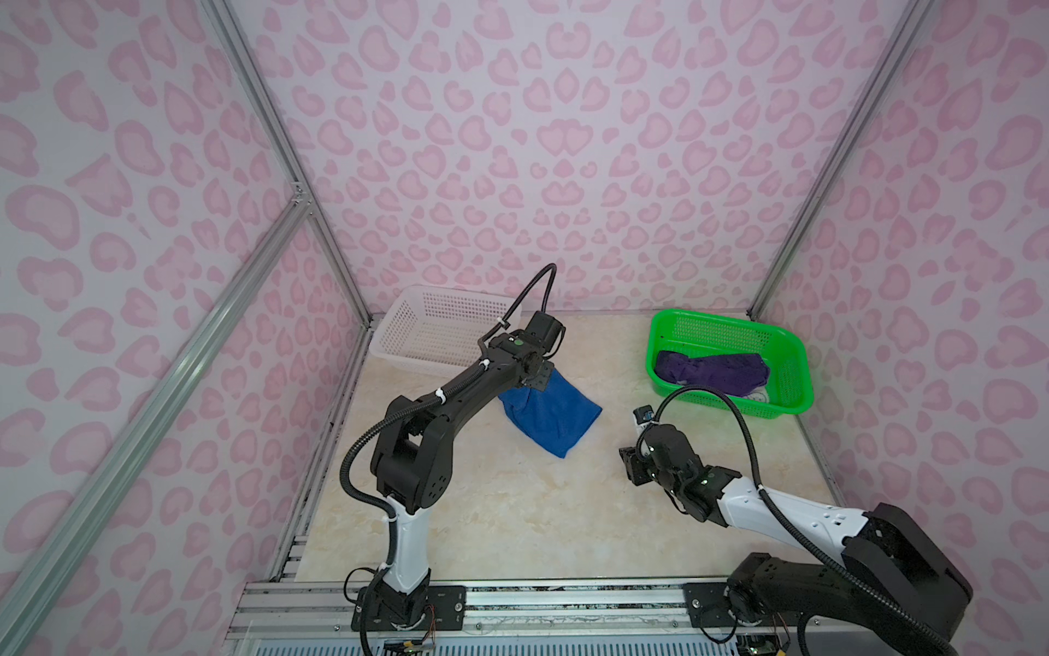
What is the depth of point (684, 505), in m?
0.65
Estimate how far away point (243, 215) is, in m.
0.79
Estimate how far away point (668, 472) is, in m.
0.69
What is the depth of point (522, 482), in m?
0.91
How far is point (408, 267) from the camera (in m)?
1.14
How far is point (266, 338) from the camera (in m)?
0.85
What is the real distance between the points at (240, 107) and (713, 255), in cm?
111.3
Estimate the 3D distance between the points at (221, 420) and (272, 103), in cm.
62.4
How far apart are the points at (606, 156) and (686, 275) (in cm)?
42.8
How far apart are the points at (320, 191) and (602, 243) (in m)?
0.70
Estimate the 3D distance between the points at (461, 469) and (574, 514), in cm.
27.0
